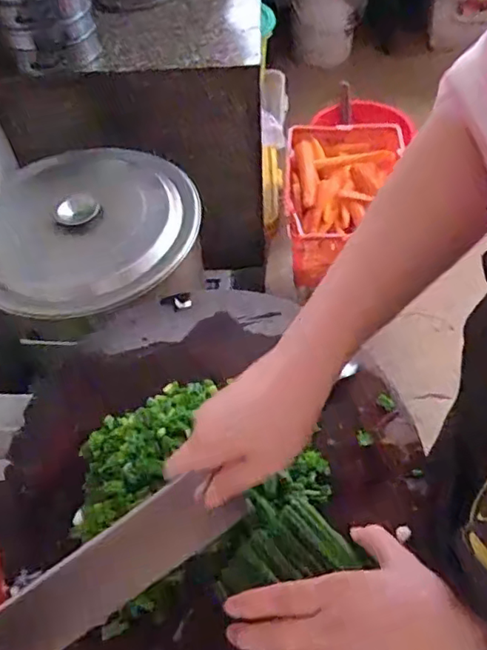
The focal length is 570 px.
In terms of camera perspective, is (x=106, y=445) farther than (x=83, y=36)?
No

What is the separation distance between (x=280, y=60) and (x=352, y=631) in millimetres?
2232

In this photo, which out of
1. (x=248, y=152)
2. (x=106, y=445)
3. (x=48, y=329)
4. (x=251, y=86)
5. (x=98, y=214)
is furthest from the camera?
(x=248, y=152)

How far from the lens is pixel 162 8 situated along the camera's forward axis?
1031mm

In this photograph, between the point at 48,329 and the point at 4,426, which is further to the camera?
the point at 48,329

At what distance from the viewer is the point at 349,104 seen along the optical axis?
1.58m

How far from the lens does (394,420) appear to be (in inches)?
20.00

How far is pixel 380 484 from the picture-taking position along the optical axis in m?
0.48

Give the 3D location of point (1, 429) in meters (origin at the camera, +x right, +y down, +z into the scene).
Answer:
(-0.241, 0.102, 0.572)

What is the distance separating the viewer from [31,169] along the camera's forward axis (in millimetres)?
854

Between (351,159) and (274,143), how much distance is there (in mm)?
197

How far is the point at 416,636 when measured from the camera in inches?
14.77

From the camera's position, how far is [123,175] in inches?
35.06

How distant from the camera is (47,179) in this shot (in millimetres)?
847

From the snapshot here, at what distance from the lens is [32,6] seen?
82.9 centimetres

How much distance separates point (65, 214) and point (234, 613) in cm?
58.1

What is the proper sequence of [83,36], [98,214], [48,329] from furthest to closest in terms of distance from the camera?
1. [83,36]
2. [98,214]
3. [48,329]

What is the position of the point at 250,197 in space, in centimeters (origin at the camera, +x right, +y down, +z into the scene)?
(1.6, -29.8, 130.0)

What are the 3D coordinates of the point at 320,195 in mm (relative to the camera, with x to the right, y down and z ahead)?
(165, -282, 1221)

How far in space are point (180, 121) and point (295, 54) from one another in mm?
1420

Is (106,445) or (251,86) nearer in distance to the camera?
(106,445)

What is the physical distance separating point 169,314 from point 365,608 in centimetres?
30.9

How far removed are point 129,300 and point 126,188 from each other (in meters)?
0.19
